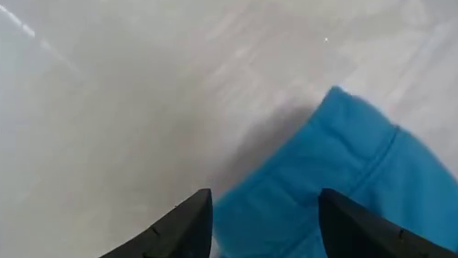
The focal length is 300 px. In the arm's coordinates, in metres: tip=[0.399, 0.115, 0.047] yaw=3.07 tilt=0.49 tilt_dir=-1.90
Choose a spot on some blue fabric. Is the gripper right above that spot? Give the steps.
Blue fabric: at (354, 155)
Spot straight below the gripper: (254, 200)
Gap right in the picture ≈ 0.043 m
Gap up in the picture ≈ 0.019 m
Picture right, in the arm's axes = (cos(yaw), sin(yaw)) = (cos(3.07), sin(3.07)) = (-0.997, 0.072)
Picture up, in the arm's axes = (-sin(yaw), cos(yaw)) = (-0.072, -0.997)
Move = gap right * picture right + gap up * picture up = 0.043 * (-0.997, 0.072) + 0.019 * (-0.072, -0.997) = (-0.044, -0.016) m
New position = tip + move = (0.399, 0.115) + (-0.044, -0.016) = (0.355, 0.099) m
Distance to move = sqrt((-0.044)^2 + (-0.016)^2) = 0.047 m
Lined up (within 0.02 m)? 0.047 >= 0.02, so no
